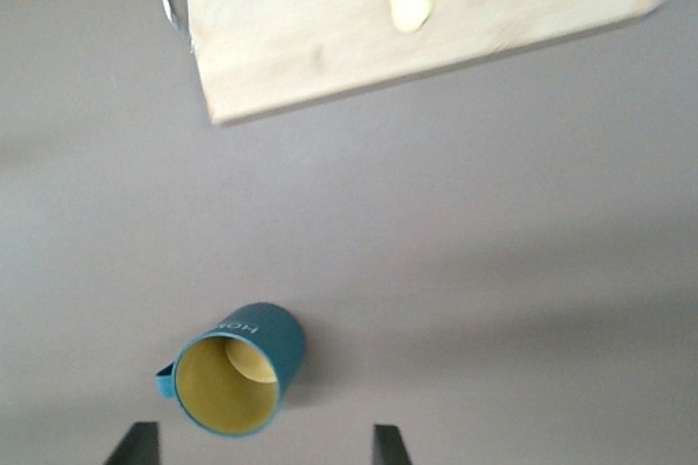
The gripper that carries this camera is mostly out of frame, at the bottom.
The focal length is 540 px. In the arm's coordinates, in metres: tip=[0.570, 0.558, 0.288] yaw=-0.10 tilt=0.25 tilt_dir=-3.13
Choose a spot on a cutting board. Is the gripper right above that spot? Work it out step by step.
Cutting board: at (291, 26)
Spot straight below the gripper: (374, 276)
Error right in the image ≈ -0.063 m
Error up in the image ≈ 0.198 m
Image right, in the arm's axes = (cos(yaw), sin(yaw)) = (cos(-0.10), sin(-0.10)) = (0.995, -0.100)
Image up, in the arm's axes = (-sin(yaw), cos(yaw)) = (0.100, 0.995)
Move = error right × image right + error up × image up = -0.063 × (0.995, -0.100) + 0.198 × (0.100, 0.995) = (-0.043, 0.203) m
New position = tip + move = (0.570, 0.558) + (-0.043, 0.203) = (0.527, 0.761) m
Length of the move = √((-0.043)² + 0.203²) = 0.208 m
Lined up (within 0.02 m)? 0.208 ≥ 0.02, so no
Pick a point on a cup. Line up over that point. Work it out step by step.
Cup: at (229, 379)
Spot straight below the gripper: (374, 276)
Error right in the image ≈ -0.118 m
Error up in the image ≈ -0.086 m
Image right, in the arm's axes = (cos(yaw), sin(yaw)) = (cos(-0.10), sin(-0.10)) = (0.995, -0.100)
Image up, in the arm's axes = (-sin(yaw), cos(yaw)) = (0.100, 0.995)
Move = error right × image right + error up × image up = -0.118 × (0.995, -0.100) + (-0.086) × (0.100, 0.995) = (-0.126, -0.074) m
New position = tip + move = (0.570, 0.558) + (-0.126, -0.074) = (0.444, 0.484) m
Length of the move = √((-0.126)² + (-0.074)²) = 0.146 m
Lined up before moving (within 0.02 m)? 0.146 ≥ 0.02, so no
